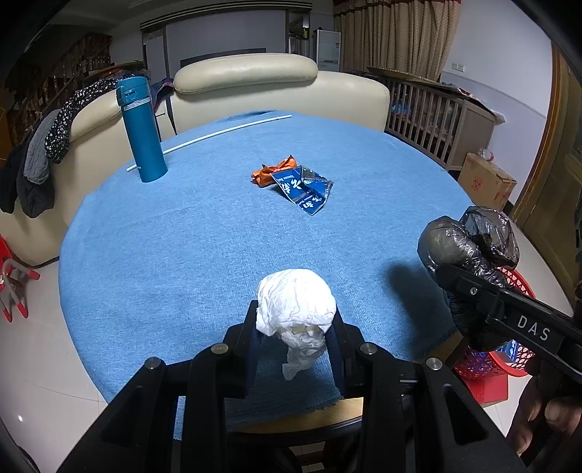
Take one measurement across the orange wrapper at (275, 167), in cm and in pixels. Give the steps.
True size ≈ 7.2 cm
Edge pixels: (255, 183), (292, 156)
Size in the image = sqrt((292 - 255)^2 + (183 - 156)^2) = 46 px
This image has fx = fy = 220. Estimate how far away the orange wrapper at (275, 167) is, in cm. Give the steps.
Depth = focal length * true size / size in the image = 220 * 7.2 / 46 = 34.4 cm
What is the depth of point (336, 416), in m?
0.130
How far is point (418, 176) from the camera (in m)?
0.396
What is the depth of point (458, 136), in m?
1.272
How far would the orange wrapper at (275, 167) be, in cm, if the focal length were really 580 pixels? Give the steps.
Depth = focal length * true size / size in the image = 580 * 7.2 / 46 = 90.8 cm
